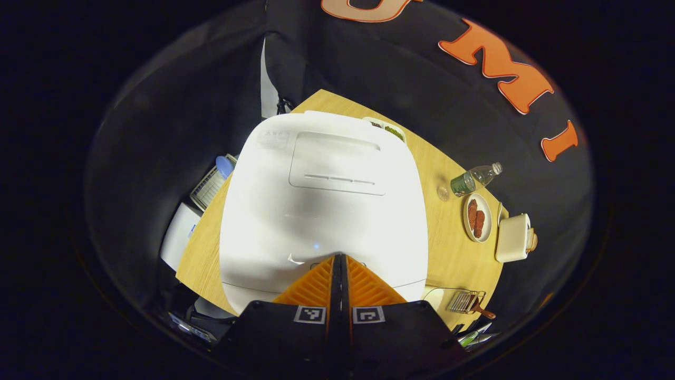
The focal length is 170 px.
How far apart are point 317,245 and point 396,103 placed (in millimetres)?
614

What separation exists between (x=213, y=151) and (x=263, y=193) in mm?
960

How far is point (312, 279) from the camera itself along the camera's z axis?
110 mm

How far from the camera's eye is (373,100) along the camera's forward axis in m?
0.56

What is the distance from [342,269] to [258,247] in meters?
0.08

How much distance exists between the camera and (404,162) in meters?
0.21

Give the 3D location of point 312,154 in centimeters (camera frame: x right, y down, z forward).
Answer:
(-2.8, -5.0, 18.8)

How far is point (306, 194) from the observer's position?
16.8 centimetres

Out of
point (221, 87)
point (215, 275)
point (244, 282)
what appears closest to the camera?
point (244, 282)

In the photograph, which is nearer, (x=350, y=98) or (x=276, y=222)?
(x=276, y=222)

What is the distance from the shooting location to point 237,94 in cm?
60.2

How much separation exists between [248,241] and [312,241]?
63 mm

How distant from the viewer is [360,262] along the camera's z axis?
0.507ft

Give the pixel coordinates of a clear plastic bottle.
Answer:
(474,179)

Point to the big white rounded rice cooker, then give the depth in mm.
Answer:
(322, 205), 168 mm

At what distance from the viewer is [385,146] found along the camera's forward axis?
21.7 centimetres

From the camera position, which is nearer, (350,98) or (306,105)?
(306,105)

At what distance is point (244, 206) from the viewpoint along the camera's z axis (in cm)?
14.8

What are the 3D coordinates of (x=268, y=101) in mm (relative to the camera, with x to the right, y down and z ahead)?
(-470, -716, 930)
